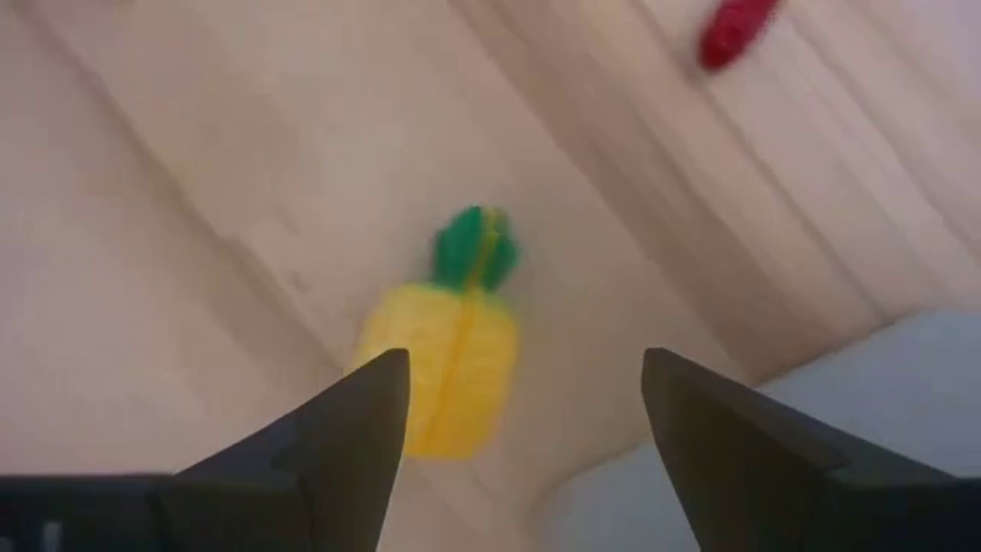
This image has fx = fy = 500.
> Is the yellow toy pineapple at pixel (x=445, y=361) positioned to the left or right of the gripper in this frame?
Left
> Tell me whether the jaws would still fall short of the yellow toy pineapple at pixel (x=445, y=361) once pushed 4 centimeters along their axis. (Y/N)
N
